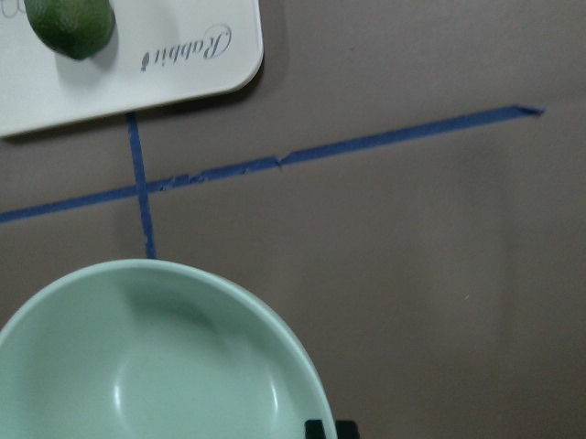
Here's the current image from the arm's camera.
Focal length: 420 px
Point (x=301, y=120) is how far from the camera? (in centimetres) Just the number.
34.0
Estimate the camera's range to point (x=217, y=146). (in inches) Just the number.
14.1
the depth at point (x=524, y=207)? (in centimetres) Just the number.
29.8
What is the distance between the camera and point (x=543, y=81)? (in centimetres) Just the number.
29.6
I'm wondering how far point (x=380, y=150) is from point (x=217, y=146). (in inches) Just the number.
5.4
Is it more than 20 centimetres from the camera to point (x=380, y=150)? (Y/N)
Y
